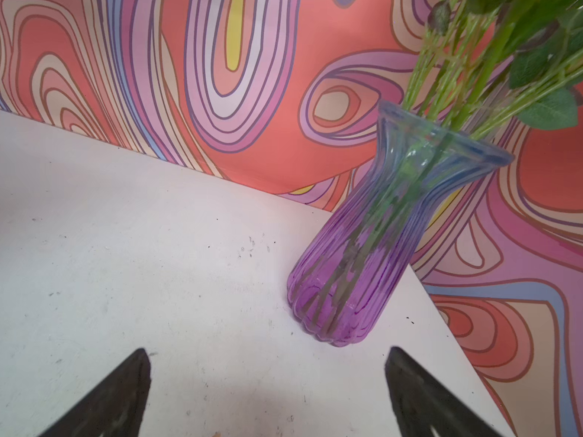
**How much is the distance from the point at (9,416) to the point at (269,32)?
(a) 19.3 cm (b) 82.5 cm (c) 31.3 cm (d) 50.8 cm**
d

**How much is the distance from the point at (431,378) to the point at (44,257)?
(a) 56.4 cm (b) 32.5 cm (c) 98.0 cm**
b

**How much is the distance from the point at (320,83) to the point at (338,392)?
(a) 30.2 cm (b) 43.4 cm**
b

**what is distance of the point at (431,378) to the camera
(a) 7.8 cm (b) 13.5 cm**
a

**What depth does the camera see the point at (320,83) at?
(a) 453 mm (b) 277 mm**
a

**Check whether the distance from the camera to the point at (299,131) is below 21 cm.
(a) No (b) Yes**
a

